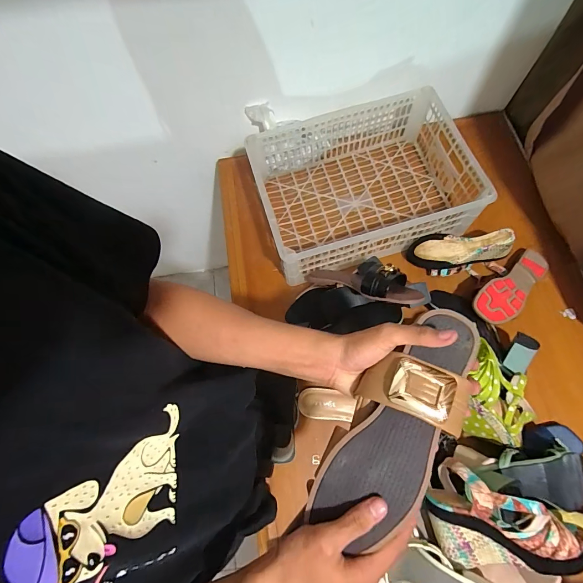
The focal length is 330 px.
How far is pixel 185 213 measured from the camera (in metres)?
1.017

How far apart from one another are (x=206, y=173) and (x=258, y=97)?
0.848ft

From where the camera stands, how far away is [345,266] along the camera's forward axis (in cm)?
75.3

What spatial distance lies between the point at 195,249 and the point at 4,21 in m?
0.637

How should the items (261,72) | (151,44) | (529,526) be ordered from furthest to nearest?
(261,72) > (151,44) > (529,526)

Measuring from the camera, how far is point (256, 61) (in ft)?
2.266

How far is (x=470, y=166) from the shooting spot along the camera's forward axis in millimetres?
664

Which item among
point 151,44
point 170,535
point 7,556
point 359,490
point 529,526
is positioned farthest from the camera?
point 151,44

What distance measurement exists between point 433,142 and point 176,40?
58.6 centimetres

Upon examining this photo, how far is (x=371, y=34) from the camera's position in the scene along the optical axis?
2.137 feet

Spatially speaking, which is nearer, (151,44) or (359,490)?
(359,490)

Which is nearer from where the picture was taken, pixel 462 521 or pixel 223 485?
pixel 223 485

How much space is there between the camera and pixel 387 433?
12.20 inches

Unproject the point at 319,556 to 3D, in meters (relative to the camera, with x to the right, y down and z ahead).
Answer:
(0.024, 0.224, 0.277)

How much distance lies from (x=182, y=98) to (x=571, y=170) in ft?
2.815

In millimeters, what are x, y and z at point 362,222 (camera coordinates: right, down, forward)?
(172, -168, 786)

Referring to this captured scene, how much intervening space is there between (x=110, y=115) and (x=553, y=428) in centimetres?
116.3

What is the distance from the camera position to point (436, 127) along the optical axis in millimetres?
736

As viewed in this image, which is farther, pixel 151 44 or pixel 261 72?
pixel 261 72

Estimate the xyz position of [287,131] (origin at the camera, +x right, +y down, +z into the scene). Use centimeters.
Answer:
(-0.9, -36.0, 73.0)

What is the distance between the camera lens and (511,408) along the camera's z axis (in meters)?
0.553

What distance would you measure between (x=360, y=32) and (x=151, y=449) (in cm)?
79.0

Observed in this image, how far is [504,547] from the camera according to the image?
0.458 m
